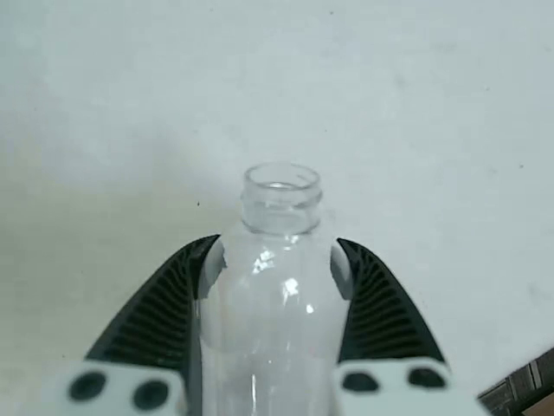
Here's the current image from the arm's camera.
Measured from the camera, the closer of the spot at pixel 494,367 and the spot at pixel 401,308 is the spot at pixel 401,308.
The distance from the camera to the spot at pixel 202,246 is 124 mm.
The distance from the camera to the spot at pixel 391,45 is 153 mm.
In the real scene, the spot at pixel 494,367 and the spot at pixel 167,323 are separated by 172 mm, point to point.
